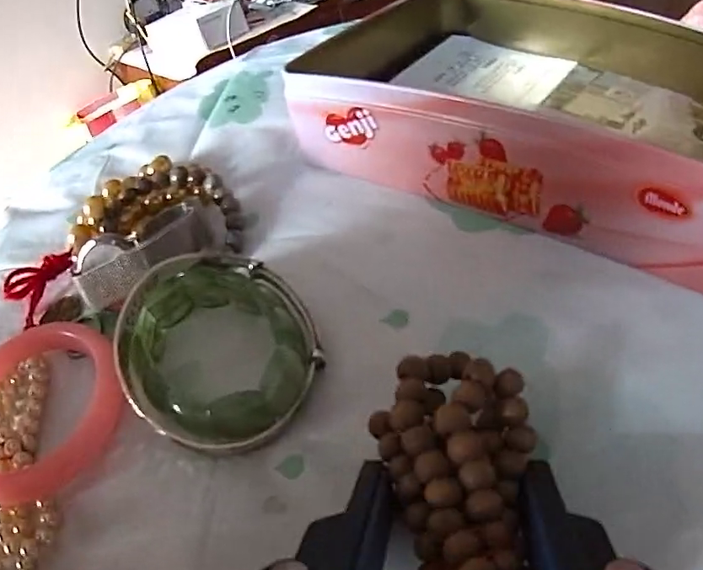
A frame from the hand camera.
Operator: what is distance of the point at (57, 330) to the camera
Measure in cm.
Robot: 18.3
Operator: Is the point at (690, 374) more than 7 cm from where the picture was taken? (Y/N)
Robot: Y.
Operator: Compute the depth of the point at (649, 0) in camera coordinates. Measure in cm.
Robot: 228.4
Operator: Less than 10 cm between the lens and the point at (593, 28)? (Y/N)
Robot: N.
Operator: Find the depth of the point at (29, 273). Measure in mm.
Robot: 205
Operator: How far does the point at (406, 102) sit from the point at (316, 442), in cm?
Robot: 11.9
